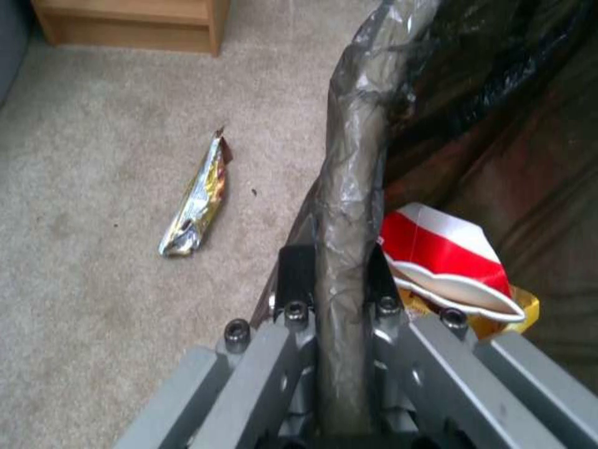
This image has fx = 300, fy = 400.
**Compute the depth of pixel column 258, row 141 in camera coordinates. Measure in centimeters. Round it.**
Close to 60 centimeters.

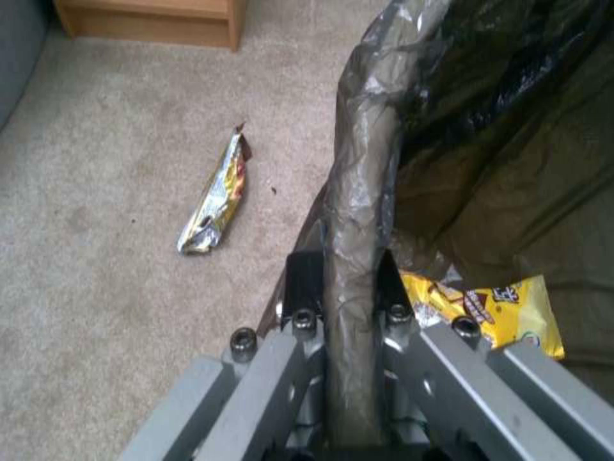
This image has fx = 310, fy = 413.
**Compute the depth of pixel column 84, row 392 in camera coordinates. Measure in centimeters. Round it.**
Close to 35 centimeters.

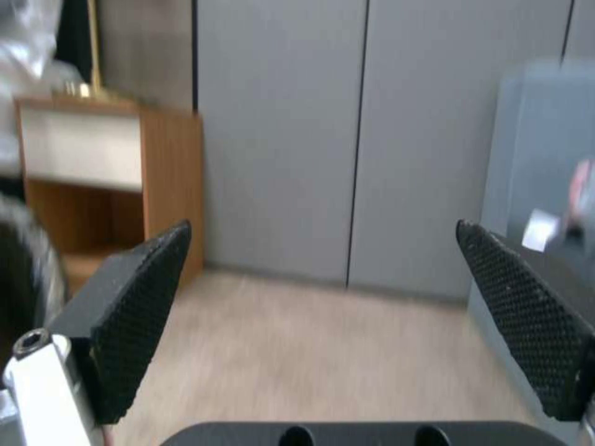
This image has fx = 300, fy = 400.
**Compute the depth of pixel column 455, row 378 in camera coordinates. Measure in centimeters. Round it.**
Close to 68 centimeters.

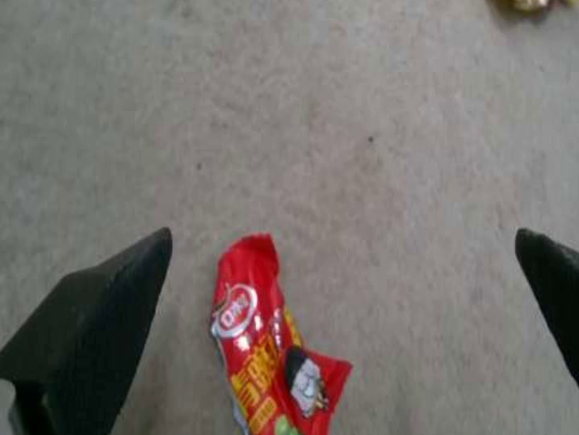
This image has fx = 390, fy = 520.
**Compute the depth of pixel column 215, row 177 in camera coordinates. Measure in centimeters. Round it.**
Close to 18 centimeters.

